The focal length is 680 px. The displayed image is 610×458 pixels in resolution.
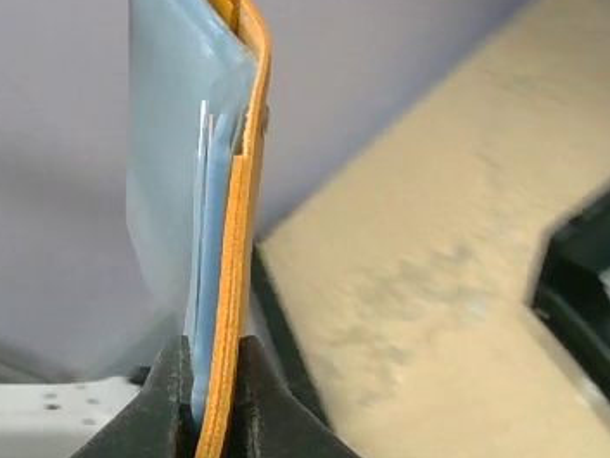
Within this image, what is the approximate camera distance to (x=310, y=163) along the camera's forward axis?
0.746 m

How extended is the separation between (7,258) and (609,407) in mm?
584

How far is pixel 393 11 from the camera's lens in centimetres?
66.3

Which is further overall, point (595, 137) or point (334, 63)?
point (334, 63)

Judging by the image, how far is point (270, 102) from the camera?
69.0 centimetres

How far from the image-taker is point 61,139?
646 millimetres

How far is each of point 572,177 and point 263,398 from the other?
491 millimetres

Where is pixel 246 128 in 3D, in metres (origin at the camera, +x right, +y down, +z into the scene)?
(-0.011, -0.018, 0.127)

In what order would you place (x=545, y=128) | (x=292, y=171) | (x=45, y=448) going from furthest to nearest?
(x=292, y=171), (x=545, y=128), (x=45, y=448)

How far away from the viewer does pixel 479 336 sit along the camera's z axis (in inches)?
20.61

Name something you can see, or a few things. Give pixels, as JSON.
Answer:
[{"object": "holder", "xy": [194, 146]}]

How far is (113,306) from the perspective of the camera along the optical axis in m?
0.796

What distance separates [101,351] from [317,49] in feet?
1.481

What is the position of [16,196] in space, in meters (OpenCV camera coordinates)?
(-0.295, -0.034, 0.667)

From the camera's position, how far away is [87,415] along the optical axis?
0.444 m

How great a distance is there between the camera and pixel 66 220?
0.703 metres

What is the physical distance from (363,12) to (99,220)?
1.116 feet

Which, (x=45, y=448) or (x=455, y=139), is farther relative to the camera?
(x=455, y=139)
